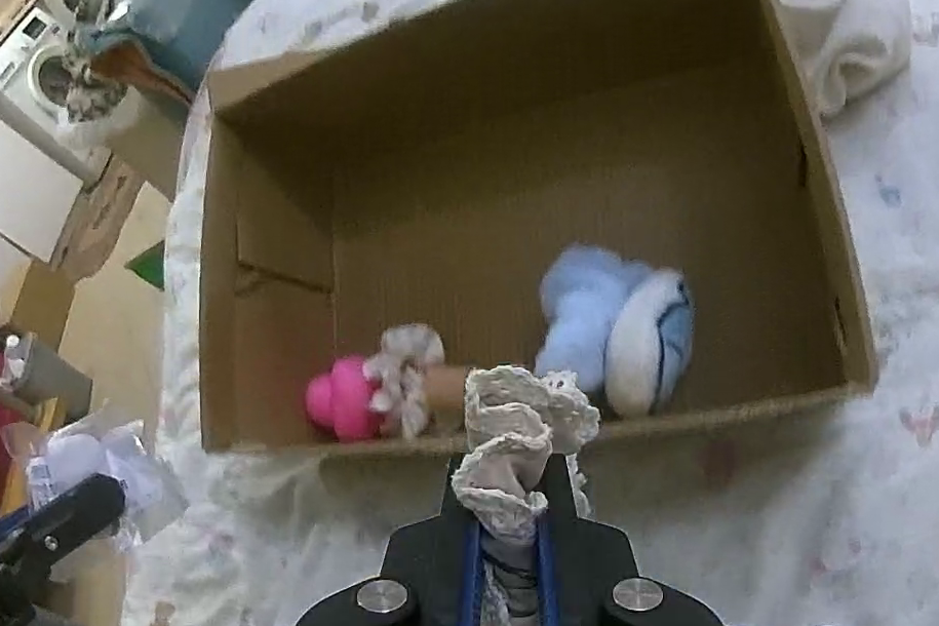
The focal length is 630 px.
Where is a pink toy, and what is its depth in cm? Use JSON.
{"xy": [345, 400], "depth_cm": 31.4}
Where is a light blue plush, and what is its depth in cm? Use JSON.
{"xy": [617, 328], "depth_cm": 23.7}
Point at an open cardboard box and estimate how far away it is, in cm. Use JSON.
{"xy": [494, 36], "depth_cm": 27.3}
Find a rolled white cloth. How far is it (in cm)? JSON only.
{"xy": [853, 36], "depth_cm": 26.5}
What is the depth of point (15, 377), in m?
1.289
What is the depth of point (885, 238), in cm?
26.4
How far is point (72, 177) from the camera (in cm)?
236.6
